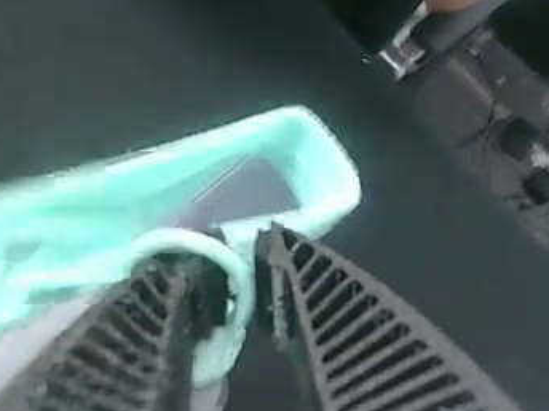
the surface at (418, 223) observed depth: 447 millimeters
depth offset the surface at (524, 104) relative to the surface at (168, 330): 1686 millimeters
deeper of the surface at (399, 93) and the surface at (537, 37): The surface at (537, 37)
the surface at (356, 74) depth: 487 millimeters
the surface at (418, 223) to the surface at (525, 373) dist: 105 millimeters
